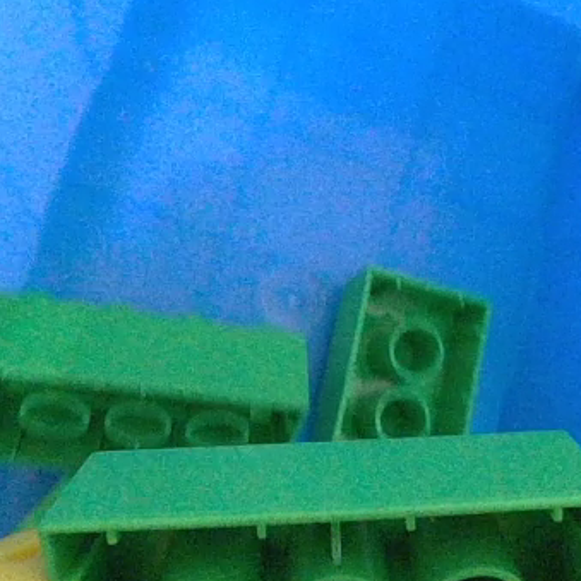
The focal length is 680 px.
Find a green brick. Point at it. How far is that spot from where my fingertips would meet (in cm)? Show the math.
Where the fingertips would meet: pixel (339, 562), depth ≈ 9.3 cm
Green brick: pixel (401, 377), depth ≈ 15.7 cm
Ahead = object depth − fingertip depth = 15.7 − 9.3 = 6.4 cm
Right of the fingertips ≈ 1.5 cm
Down from the fingertips ≈ -1.9 cm
Total distance = √(ahead² + right² + down²) = √(6.4² + 1.5² + (-1.9)²) = 6.8 cm
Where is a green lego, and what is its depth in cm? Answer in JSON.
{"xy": [432, 575], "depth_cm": 8.0}
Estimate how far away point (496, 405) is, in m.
0.180
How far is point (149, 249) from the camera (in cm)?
16.2
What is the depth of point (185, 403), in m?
0.127
